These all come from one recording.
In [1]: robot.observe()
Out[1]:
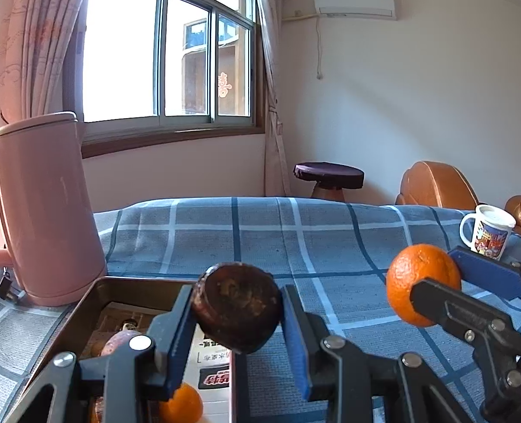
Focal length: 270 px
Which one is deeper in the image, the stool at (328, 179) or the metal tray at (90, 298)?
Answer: stool
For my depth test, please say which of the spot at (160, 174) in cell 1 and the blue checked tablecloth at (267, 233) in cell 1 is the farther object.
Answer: spot at (160, 174) in cell 1
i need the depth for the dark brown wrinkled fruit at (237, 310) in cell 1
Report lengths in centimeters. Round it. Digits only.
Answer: 10
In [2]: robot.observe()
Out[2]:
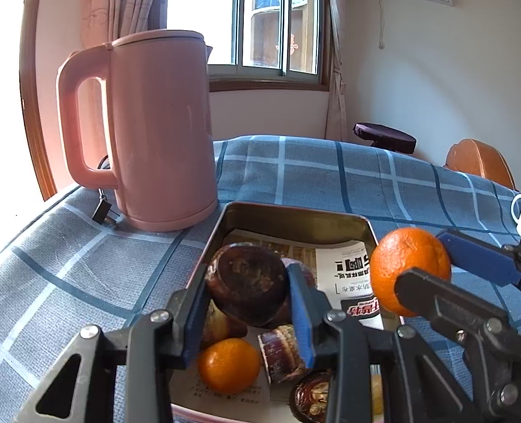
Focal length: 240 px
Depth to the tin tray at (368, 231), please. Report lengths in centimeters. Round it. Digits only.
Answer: 23
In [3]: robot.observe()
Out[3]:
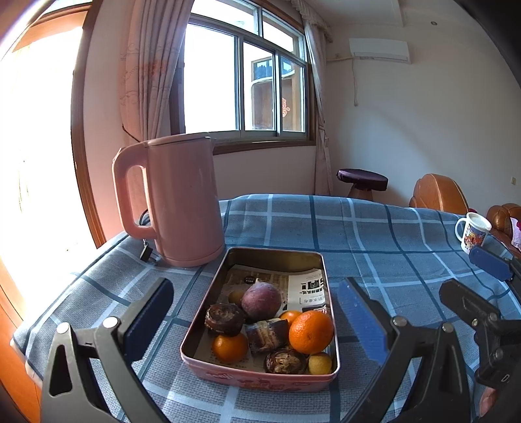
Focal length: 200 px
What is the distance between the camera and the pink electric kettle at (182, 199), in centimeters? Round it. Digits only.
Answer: 31
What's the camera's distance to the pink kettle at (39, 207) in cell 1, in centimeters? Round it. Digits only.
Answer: 22
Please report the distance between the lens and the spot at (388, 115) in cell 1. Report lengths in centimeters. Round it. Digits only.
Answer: 219
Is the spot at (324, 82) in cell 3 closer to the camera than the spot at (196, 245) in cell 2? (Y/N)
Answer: N
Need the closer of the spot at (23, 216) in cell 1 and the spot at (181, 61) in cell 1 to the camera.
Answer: spot at (23, 216) in cell 1
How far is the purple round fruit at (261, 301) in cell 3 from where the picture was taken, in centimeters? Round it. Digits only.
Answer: 21
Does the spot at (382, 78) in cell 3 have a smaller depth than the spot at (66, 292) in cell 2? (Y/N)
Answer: N
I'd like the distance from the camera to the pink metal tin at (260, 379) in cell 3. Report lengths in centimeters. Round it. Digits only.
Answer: 14
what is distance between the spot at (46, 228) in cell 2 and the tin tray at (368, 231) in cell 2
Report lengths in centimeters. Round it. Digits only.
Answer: 37
